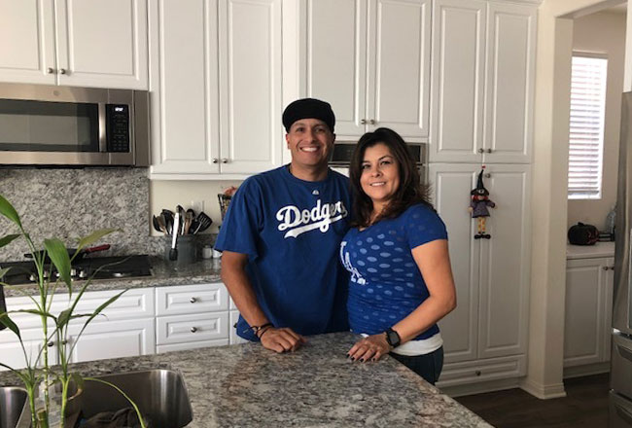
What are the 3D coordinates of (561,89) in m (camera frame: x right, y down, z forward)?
(1.55, -0.79, 3.48)

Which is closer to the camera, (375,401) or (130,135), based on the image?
(375,401)

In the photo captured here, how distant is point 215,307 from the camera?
2889 millimetres

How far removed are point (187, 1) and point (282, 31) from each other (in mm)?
558

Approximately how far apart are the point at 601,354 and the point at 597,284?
0.54m

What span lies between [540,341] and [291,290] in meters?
2.43

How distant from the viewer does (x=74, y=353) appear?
264 centimetres

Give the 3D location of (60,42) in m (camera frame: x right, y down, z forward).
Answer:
(-1.30, -0.88, 2.81)

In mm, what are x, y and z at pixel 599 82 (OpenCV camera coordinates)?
(2286, -1063, 4438)

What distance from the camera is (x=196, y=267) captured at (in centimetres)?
306

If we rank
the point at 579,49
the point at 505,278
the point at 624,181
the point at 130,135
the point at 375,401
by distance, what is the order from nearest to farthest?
the point at 375,401 < the point at 624,181 < the point at 130,135 < the point at 505,278 < the point at 579,49

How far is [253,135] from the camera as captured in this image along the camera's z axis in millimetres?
3225

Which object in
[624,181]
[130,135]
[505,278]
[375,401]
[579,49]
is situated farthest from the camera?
[579,49]

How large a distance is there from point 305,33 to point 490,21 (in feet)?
4.04

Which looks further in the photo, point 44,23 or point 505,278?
point 505,278

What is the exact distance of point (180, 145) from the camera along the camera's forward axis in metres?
3.09

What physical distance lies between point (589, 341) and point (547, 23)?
2184 mm

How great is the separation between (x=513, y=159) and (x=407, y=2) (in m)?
1.20

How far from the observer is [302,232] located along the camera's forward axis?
1850 mm

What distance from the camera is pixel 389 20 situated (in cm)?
319

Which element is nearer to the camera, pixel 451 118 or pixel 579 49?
pixel 451 118

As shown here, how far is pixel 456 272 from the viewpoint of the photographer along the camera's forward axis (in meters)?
3.45

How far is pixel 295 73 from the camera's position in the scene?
3066 millimetres
